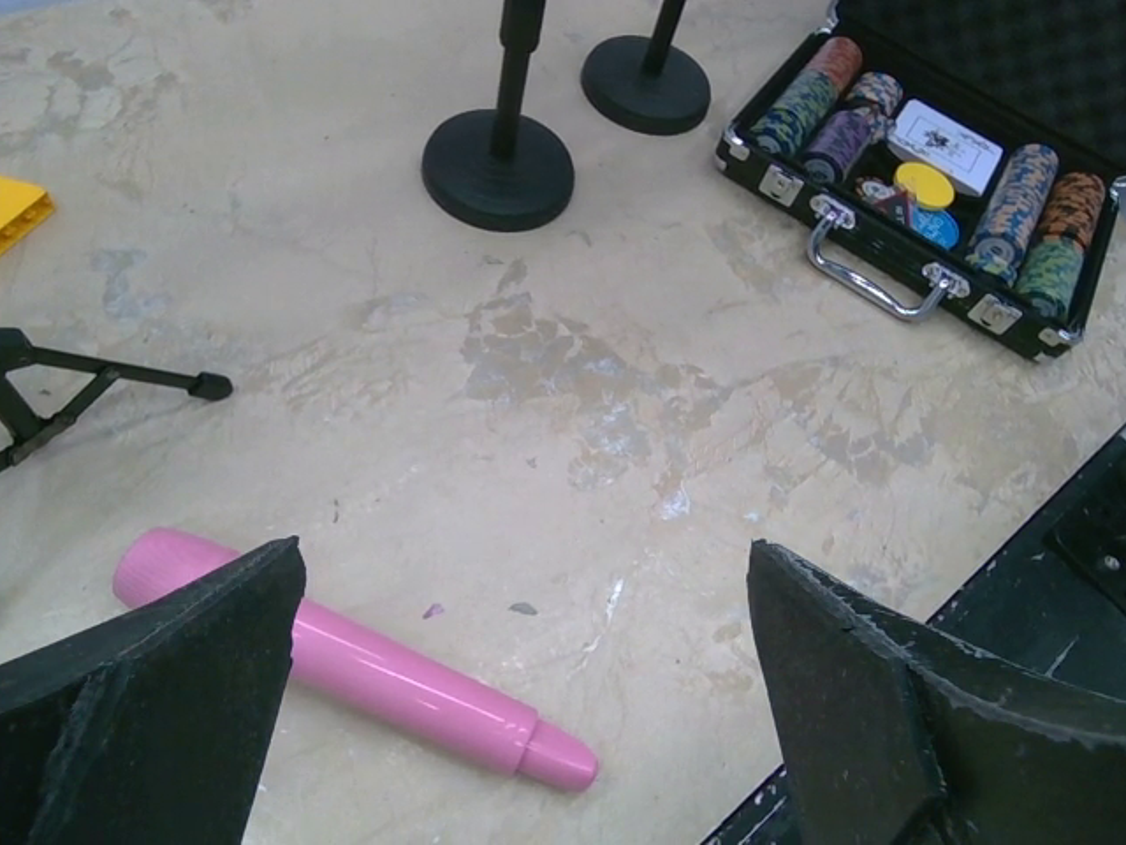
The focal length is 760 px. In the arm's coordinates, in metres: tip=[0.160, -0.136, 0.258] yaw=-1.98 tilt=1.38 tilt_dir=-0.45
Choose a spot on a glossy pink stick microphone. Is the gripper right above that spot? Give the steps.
Glossy pink stick microphone: pixel (354, 664)
Where the gripper would land: (456, 735)
Gap right in the image: about -0.048 m
Gap up in the image: about 0.028 m
Image right, in the arm's axes = (cos(yaw), sin(yaw)) = (cos(-1.98), sin(-1.98)) = (-0.398, -0.917)
Image up, in the arm's axes = (-sin(yaw), cos(yaw)) = (0.917, -0.398)
Move = gap right * image right + gap up * image up = -0.048 * (-0.398, -0.917) + 0.028 * (0.917, -0.398) = (0.045, 0.033) m
Goal = tip + move = (0.160, -0.136) + (0.045, 0.033) = (0.205, -0.103) m
Length of the move = sqrt(0.045^2 + 0.033^2) = 0.056 m
Lined up (within 0.02 m)? 0.056 >= 0.02, so no
